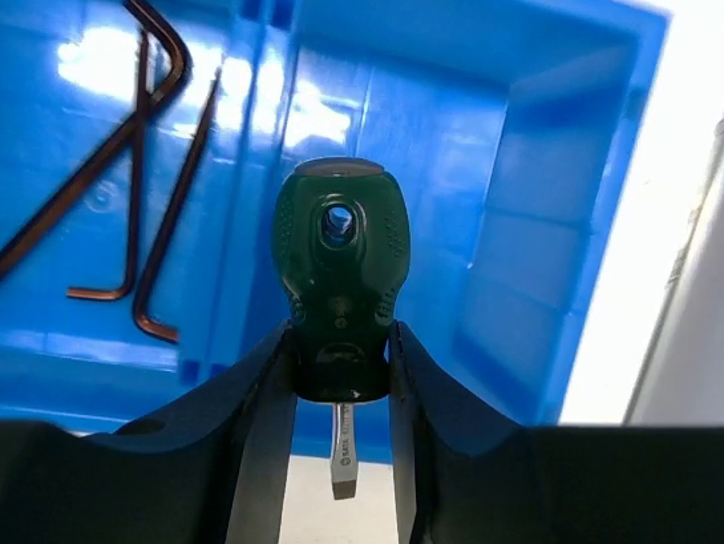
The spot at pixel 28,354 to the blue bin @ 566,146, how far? 30.2 cm
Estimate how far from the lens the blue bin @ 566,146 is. 23.8 cm
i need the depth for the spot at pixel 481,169 31.0 cm
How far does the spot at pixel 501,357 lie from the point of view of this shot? 26.4 cm
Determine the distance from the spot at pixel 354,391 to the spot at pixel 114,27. 23.8 cm
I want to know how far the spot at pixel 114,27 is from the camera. 26.4 cm
